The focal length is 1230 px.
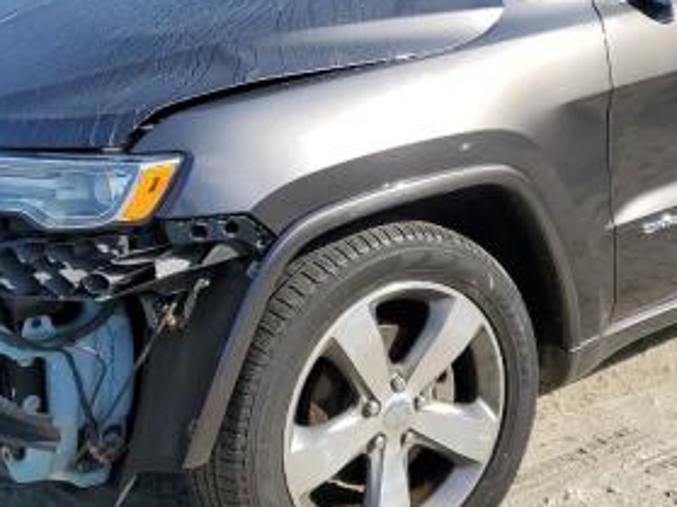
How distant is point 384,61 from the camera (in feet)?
8.58

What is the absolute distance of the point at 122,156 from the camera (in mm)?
2395

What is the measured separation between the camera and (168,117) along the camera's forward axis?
243cm

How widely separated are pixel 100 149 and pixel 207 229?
26cm

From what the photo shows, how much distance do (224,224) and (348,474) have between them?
761mm

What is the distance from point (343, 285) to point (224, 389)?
314mm

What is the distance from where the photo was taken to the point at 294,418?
8.73ft

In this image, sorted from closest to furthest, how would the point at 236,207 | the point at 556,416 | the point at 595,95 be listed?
the point at 236,207 < the point at 595,95 < the point at 556,416

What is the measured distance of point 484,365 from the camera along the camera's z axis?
2835mm

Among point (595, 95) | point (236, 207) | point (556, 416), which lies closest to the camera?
point (236, 207)

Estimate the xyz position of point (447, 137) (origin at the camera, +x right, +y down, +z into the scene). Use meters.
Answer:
(0.24, -0.25, 2.63)

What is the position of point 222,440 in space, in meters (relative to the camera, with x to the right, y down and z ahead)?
(-0.23, 0.36, 2.51)

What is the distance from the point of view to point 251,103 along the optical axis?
8.08 feet

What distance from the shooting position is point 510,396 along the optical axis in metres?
2.87

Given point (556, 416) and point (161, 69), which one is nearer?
point (161, 69)

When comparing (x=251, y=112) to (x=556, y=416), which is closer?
(x=251, y=112)

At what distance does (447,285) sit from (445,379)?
0.86ft

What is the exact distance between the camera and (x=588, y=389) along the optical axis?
3.77 m

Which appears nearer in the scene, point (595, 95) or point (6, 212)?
point (6, 212)

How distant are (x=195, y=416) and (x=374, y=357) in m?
0.42

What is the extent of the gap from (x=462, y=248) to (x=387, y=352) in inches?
11.1

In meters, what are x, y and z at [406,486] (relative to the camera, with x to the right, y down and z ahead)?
(0.15, 0.51, 2.79)

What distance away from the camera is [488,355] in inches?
111
